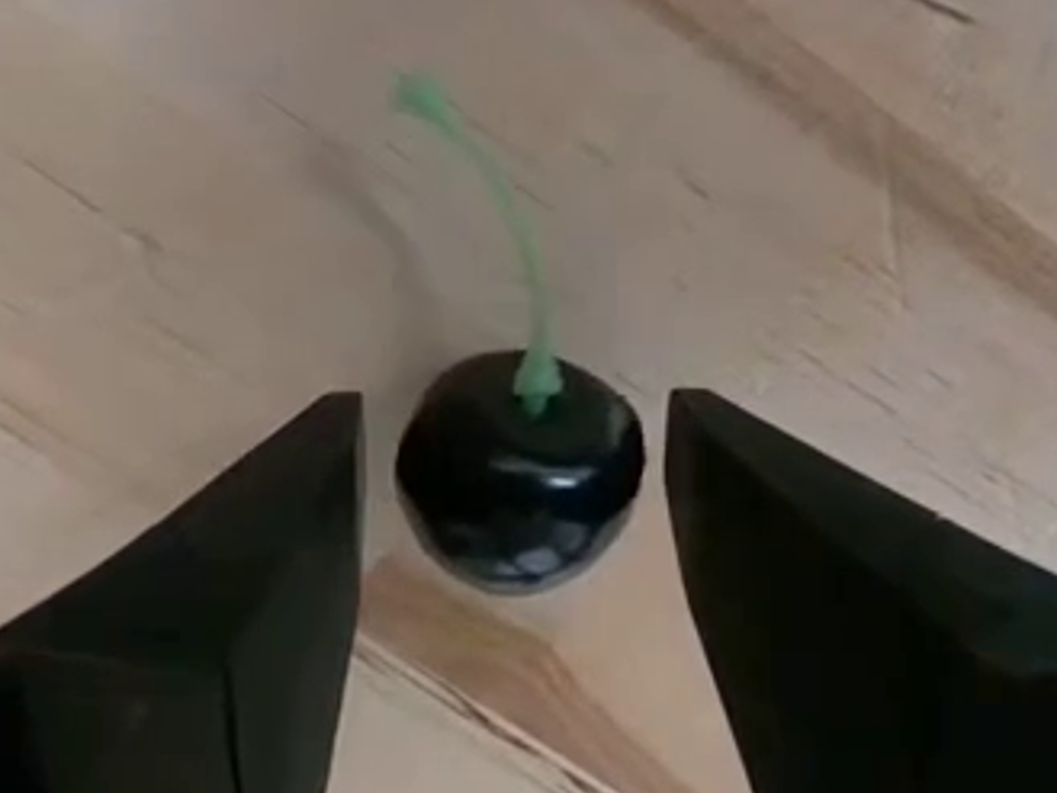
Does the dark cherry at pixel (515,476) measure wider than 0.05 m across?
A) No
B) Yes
A
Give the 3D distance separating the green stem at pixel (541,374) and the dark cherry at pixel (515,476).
0.011 m
